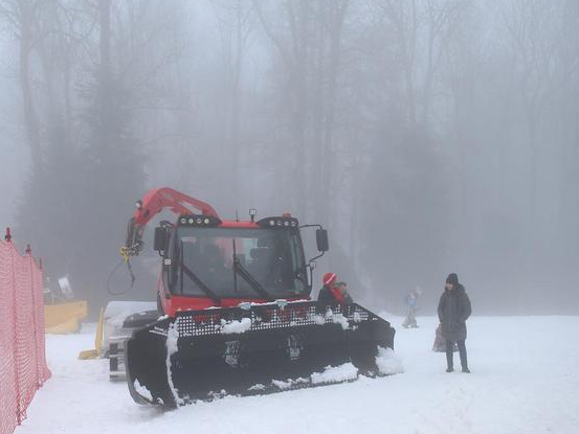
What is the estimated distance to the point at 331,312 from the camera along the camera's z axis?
689cm

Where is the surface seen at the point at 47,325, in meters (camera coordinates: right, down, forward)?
(-8.27, 3.73, 15.48)

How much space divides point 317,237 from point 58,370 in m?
5.86

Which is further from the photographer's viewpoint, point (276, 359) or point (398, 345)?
point (398, 345)

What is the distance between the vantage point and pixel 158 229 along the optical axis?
7097mm

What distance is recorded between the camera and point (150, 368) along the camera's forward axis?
18.4 feet

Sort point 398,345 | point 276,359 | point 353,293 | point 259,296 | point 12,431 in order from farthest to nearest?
point 353,293 → point 398,345 → point 259,296 → point 276,359 → point 12,431

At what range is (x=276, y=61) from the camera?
1342 inches

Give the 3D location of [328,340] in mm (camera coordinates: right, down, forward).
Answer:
(527, 1736, 6710)

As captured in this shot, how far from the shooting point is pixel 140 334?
18.3ft

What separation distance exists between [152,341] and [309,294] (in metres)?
2.97

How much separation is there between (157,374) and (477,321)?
16809mm

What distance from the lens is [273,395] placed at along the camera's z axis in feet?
19.7

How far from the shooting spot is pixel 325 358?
6661 millimetres

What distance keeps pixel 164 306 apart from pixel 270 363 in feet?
8.03

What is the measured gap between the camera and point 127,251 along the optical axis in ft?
27.8

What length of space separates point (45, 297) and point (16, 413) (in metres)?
13.3

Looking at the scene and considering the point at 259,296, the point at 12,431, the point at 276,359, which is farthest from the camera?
the point at 259,296

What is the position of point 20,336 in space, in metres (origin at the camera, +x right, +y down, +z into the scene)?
(-3.83, 1.70, 6.40)

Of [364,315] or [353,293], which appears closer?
[364,315]

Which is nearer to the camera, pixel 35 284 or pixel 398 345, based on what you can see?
pixel 35 284

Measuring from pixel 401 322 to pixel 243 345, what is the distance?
15.5m

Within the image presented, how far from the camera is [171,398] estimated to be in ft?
18.4
